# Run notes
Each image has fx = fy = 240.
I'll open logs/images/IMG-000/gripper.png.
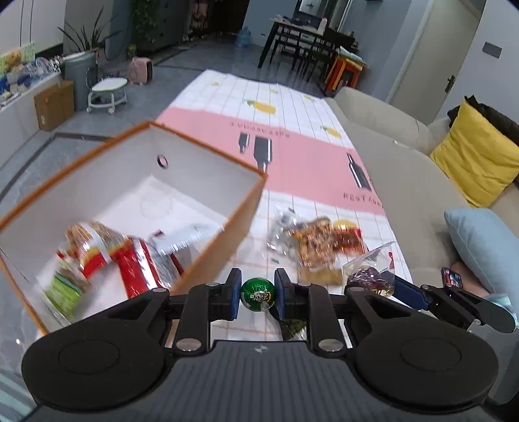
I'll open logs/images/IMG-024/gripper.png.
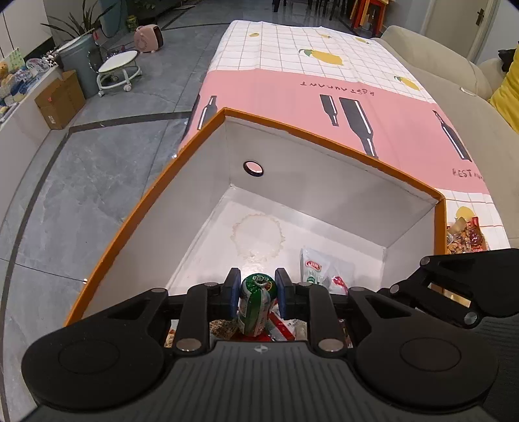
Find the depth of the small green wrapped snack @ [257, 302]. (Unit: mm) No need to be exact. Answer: Approx. 125 mm
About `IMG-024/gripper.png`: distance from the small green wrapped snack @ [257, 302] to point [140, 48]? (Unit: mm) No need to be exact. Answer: Approx. 2045 mm
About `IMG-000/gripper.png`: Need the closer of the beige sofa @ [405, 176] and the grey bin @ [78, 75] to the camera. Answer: The beige sofa
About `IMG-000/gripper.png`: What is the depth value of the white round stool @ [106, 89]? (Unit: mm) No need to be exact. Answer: Approx. 1137 mm
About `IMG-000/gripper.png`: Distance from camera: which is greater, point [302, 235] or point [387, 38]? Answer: Point [387, 38]
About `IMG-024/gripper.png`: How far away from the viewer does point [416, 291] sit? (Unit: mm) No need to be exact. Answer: Approx. 117 mm
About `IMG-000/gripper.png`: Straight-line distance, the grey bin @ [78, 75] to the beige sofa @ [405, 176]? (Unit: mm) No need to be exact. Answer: Approx. 1873 mm
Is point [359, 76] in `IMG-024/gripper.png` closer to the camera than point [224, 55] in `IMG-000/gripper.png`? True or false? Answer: True
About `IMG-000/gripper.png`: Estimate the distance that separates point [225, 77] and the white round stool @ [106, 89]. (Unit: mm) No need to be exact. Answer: Approx. 871 mm
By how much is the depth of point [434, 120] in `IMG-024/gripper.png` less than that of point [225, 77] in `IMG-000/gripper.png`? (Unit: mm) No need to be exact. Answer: 480 mm
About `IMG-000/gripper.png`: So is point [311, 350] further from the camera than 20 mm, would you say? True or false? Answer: True
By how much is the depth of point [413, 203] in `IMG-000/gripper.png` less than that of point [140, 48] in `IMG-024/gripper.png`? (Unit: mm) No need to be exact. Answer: 758 mm
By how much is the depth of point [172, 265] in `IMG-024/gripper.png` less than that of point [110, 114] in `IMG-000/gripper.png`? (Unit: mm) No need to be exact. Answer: 1023 mm
